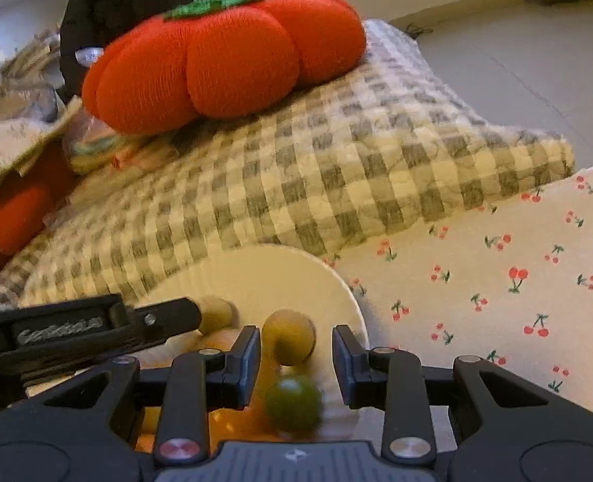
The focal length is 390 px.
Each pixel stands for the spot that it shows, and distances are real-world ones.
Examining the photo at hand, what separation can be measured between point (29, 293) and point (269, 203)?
0.325 m

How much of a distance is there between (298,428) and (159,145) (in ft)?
1.339

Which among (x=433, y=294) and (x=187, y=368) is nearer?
(x=187, y=368)

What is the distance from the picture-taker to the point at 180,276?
0.280 meters

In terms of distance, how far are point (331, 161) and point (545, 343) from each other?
0.190 meters

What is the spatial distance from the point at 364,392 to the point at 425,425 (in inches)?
1.38

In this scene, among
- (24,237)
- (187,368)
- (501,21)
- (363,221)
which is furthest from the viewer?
(501,21)

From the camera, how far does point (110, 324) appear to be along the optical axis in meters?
0.137

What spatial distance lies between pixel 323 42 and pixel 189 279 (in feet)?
0.876

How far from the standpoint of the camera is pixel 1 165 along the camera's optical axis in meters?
0.470

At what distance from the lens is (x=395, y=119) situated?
0.924ft

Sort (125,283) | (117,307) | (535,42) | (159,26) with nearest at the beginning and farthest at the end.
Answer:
(117,307), (125,283), (159,26), (535,42)

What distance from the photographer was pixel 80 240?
0.385 metres

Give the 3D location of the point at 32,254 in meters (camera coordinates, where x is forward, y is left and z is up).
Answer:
(0.510, 0.412, -0.020)

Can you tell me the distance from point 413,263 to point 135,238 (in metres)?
0.244

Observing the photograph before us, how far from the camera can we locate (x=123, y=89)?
14.29 inches

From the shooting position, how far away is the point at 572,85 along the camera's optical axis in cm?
95.4

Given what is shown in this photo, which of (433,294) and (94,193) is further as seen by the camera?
(94,193)

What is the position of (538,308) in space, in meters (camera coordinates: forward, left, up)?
(0.186, -0.136, -0.037)

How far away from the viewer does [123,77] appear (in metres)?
0.361

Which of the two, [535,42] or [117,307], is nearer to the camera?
[117,307]

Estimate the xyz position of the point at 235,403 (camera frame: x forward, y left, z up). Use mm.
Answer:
(95, 16, -42)

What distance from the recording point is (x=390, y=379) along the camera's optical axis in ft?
0.271
